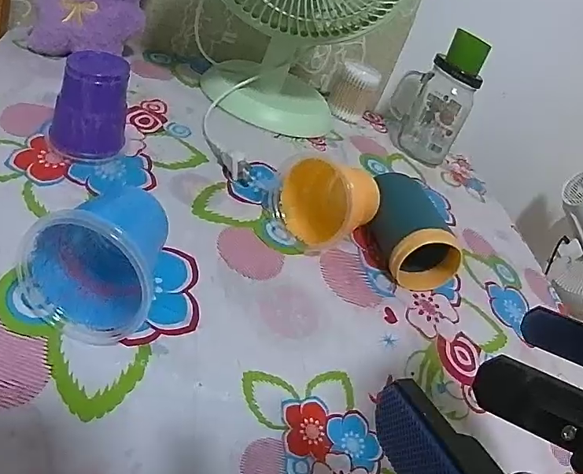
the point at (210, 449) z-depth: 234 mm.
sensor-to-purple cup at pixel (90, 105) distance: 343 mm.
the orange cup at pixel (326, 203) depth value: 396 mm.
Distance (the point at (13, 235), the green lid at pixel (468, 53)): 566 mm.
estimated depth of the green lid at pixel (468, 53): 576 mm.
the point at (438, 452) camera distance: 88 mm.
